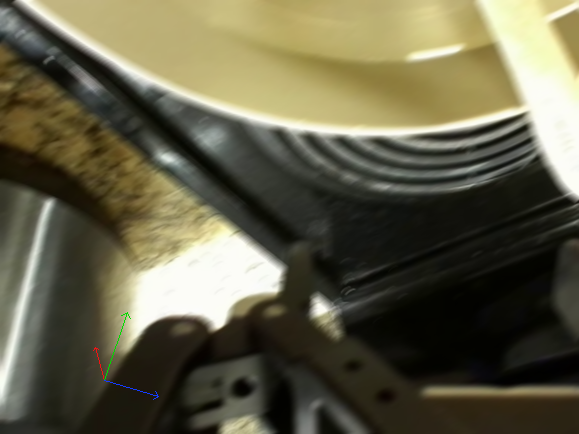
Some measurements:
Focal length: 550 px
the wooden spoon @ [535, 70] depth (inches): 7
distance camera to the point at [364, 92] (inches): 8
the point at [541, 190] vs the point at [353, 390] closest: point at [353, 390]
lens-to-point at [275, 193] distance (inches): 13
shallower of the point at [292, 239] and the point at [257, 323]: point at [257, 323]
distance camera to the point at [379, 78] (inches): 8
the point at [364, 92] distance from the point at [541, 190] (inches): 8
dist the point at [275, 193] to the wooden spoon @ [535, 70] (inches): 7
